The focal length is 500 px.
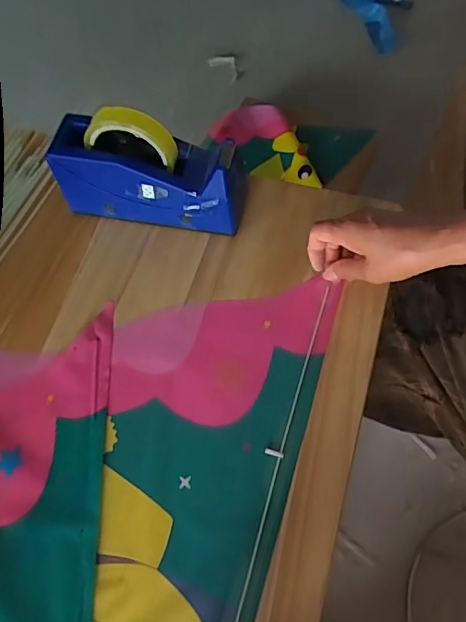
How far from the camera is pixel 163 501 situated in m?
0.459

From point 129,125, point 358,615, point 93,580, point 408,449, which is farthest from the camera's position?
point 408,449

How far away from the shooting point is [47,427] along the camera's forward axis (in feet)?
1.621

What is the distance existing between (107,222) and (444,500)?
2.656ft

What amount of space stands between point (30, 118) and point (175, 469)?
1.392 m

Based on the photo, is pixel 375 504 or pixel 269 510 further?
pixel 375 504

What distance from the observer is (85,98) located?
1479mm

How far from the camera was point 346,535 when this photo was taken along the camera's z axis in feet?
3.038

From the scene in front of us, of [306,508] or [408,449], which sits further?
[408,449]

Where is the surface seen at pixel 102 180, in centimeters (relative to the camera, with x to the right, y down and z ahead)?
(-14.1, -14.0, 53.6)

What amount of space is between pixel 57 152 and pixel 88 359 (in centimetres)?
21.8

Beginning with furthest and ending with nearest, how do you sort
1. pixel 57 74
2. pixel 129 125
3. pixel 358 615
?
pixel 57 74, pixel 358 615, pixel 129 125

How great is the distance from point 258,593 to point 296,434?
140mm

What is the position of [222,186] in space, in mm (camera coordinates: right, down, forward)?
(-10, -127, 509)

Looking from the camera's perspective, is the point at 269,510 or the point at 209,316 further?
the point at 209,316

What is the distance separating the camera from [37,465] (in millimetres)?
479

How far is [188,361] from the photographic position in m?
0.506

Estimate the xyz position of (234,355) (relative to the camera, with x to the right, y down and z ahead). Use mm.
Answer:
(2, 45, 508)

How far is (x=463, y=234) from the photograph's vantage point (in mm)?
414

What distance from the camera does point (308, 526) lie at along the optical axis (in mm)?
452

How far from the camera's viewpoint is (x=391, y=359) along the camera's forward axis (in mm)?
594

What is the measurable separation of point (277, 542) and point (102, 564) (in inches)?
6.16

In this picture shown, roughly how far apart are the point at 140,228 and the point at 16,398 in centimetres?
23.0
